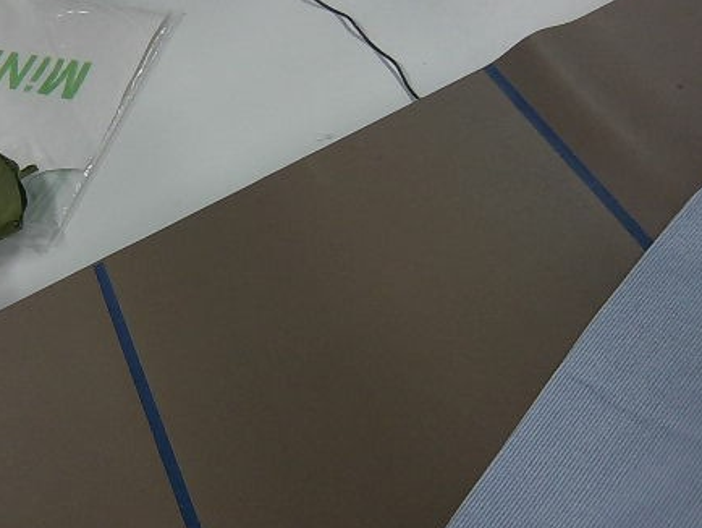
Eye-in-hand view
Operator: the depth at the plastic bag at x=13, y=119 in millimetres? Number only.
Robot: 905
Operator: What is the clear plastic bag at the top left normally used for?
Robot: Packaging
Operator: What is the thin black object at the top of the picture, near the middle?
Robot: Cable
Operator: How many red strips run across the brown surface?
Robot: None, the strips are blue
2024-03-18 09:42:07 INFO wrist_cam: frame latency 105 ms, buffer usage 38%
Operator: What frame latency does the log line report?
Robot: 105 ms
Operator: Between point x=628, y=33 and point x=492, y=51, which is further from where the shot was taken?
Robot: point x=492, y=51
